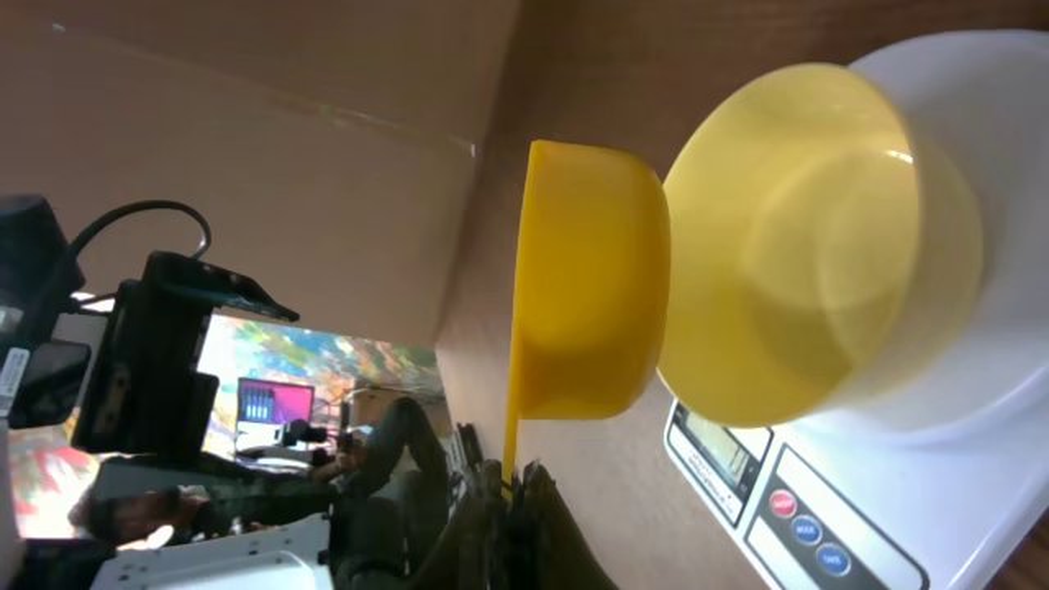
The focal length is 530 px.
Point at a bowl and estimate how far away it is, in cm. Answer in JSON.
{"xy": [820, 246], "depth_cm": 19.9}
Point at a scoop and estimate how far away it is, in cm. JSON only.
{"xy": [589, 279], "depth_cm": 9.9}
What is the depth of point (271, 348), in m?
2.687
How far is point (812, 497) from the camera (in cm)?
20.9
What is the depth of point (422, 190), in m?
0.950
